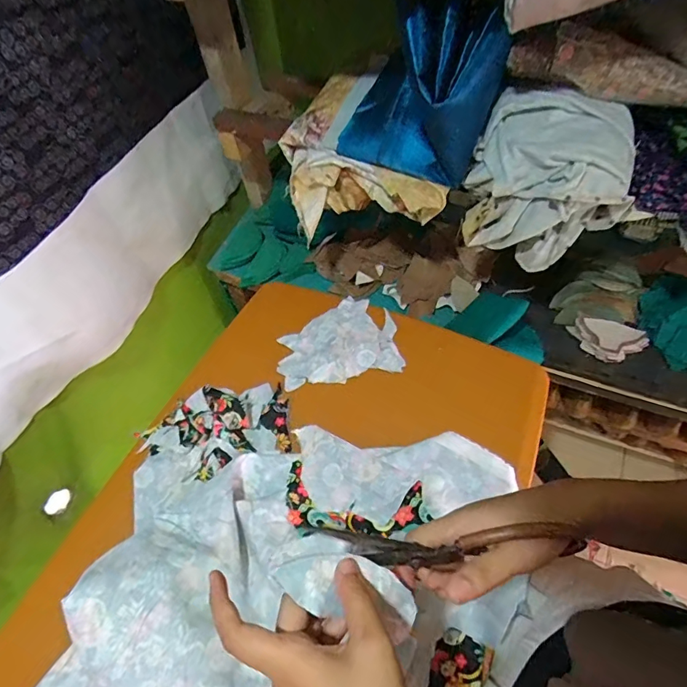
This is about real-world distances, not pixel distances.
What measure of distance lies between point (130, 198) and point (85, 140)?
110mm

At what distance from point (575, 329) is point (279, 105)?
0.691 meters

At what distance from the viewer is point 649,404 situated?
2.358 feet

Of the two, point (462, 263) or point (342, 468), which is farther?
point (462, 263)

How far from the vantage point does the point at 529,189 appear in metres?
0.557

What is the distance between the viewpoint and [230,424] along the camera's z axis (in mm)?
596

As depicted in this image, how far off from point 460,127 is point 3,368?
70.5 centimetres

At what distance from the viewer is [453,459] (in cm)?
53.9

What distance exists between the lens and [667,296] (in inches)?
29.97

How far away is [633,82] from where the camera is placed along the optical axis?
521 mm

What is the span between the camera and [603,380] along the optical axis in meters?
0.724

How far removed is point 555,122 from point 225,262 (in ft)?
2.036

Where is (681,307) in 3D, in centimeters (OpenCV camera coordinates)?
(55.3, -5.8, 74.0)

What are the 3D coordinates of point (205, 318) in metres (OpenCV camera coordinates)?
(-0.325, -0.058, 1.071)

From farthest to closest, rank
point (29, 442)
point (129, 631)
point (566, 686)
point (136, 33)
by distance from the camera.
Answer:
point (29, 442), point (136, 33), point (129, 631), point (566, 686)

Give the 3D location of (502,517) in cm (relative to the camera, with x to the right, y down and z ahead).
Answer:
(11.1, 12.1, 31.5)

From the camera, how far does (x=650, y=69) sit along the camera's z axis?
0.509 meters

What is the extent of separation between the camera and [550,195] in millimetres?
539

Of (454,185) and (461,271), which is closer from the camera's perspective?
(454,185)

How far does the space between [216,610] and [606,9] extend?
604 mm

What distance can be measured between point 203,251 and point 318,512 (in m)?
0.679

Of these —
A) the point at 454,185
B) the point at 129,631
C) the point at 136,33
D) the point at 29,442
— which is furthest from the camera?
the point at 29,442

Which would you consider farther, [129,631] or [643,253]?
[643,253]
